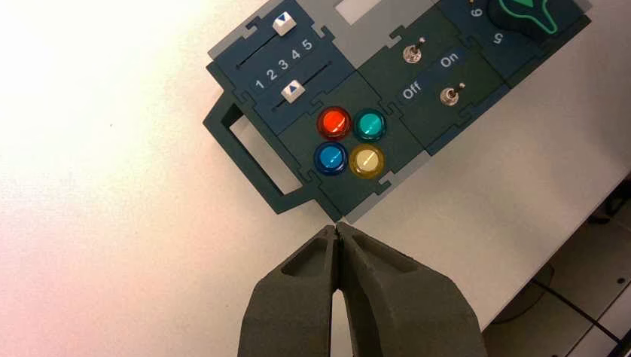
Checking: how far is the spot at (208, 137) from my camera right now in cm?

41.8

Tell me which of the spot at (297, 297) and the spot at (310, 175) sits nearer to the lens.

spot at (297, 297)

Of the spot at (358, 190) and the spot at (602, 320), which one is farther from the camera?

spot at (602, 320)

